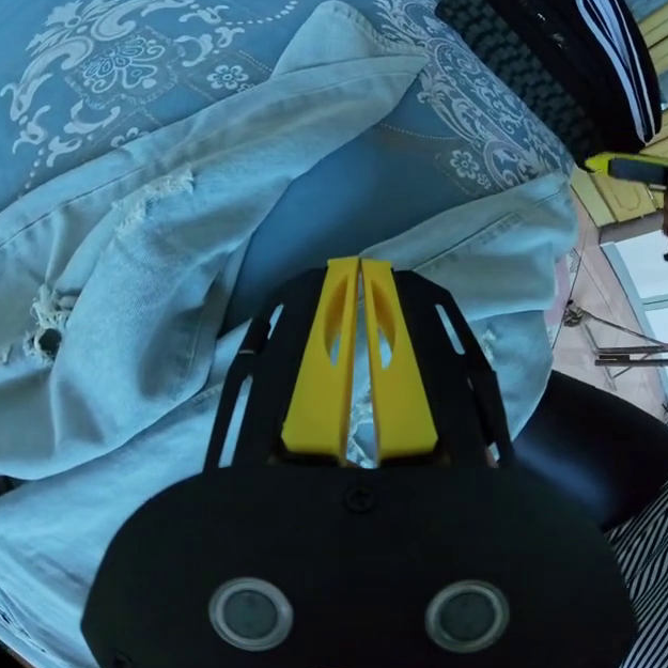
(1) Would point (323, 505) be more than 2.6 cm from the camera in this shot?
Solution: Yep.
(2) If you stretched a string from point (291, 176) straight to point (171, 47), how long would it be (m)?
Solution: My estimate is 0.244 m.
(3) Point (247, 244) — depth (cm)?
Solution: The camera is 25.0 cm from point (247, 244).
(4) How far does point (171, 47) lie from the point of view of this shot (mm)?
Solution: It's roughly 216 mm from the lens.
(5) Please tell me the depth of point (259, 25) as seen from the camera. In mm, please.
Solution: Approximately 242 mm.
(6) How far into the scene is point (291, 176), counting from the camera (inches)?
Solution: 9.8 in, roughly.
